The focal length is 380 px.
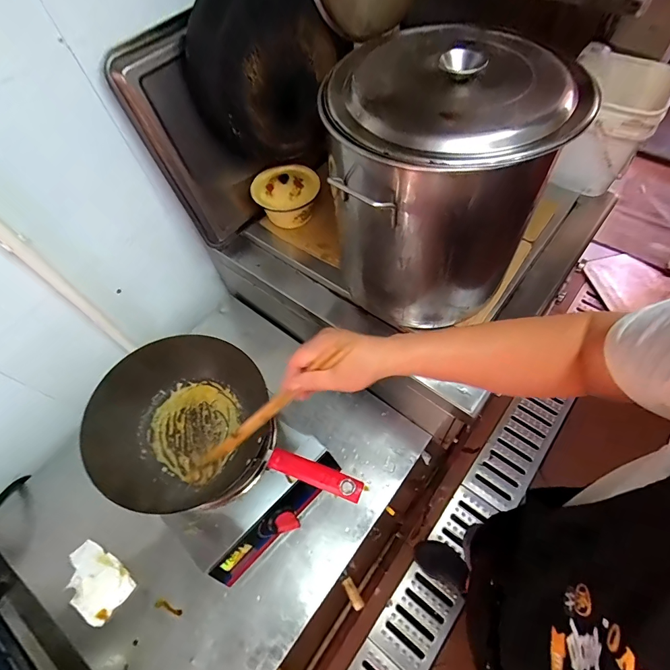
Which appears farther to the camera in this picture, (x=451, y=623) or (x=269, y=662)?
(x=451, y=623)

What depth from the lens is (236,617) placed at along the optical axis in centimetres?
70.8

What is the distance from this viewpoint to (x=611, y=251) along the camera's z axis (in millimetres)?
1986

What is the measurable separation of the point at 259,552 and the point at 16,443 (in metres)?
0.60

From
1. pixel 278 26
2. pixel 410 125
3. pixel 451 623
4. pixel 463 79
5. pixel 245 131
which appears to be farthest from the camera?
pixel 451 623

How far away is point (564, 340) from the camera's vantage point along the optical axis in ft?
1.29

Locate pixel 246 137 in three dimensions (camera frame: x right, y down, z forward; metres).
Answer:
(-0.172, -0.384, 0.763)

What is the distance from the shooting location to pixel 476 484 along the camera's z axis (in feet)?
4.59

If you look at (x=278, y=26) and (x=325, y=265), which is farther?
(x=325, y=265)

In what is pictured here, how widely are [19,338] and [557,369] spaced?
91.1cm

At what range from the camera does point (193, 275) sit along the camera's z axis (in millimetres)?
959

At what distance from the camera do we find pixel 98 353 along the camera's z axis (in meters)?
0.87

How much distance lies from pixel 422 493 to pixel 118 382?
1.03 metres

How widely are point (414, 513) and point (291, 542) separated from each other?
64.0 centimetres

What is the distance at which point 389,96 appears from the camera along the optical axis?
563 millimetres

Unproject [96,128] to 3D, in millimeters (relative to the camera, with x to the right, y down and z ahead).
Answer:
(-404, -348, 673)

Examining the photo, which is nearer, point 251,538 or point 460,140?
point 460,140

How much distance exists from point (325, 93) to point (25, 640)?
119.0 cm

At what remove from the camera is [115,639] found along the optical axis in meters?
0.70

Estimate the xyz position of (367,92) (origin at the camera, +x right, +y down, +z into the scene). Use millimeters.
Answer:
(51, -369, 594)

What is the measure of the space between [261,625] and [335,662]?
66.0 centimetres

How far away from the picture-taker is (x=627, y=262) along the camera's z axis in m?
1.95

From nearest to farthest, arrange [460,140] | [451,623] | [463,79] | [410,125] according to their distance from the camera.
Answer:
[460,140], [463,79], [410,125], [451,623]
